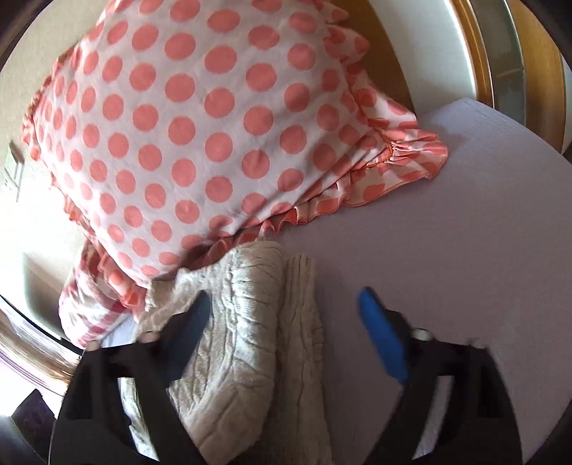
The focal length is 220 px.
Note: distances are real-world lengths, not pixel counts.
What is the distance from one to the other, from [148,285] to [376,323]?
302 mm

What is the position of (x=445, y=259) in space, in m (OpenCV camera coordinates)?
(0.120, 0.019, 0.130)

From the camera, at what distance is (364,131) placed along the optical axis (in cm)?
22.0

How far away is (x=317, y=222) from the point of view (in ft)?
0.737

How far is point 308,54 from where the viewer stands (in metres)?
0.151

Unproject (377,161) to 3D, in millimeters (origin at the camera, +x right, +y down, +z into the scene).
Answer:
(103, -79, 218)

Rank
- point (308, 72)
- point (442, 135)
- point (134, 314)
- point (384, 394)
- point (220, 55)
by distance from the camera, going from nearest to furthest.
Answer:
point (384, 394)
point (220, 55)
point (308, 72)
point (442, 135)
point (134, 314)

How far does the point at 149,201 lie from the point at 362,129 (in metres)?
0.246

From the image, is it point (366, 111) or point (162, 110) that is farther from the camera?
point (366, 111)

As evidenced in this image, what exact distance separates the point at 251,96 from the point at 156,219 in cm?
16.0

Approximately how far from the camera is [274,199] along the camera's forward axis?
0.750 ft

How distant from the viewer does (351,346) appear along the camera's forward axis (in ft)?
0.448

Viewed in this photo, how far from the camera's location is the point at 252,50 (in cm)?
13.9

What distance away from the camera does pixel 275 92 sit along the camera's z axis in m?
0.167

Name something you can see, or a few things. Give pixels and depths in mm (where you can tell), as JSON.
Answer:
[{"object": "knit garment", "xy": [250, 322]}, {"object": "pillow", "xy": [197, 125], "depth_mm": 170}]

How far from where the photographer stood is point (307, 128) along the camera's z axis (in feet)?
0.630

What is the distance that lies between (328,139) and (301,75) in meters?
0.070
